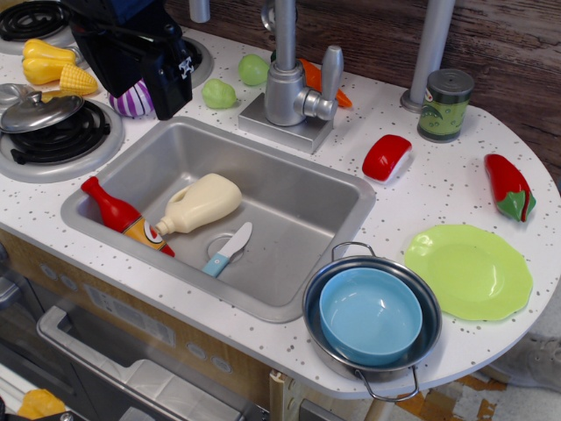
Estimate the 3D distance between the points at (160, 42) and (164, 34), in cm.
1.6
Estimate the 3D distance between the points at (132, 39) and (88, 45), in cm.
3.2
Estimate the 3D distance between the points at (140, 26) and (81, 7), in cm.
5.1
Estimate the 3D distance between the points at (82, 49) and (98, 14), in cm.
4.4
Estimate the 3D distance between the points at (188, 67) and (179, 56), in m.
0.009
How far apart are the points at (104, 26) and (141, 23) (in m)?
0.023
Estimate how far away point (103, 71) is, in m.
0.360
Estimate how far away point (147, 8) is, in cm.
31.9
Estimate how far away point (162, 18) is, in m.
0.310
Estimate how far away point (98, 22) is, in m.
0.315
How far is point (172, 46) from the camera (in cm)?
30.4
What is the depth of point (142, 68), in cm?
31.8
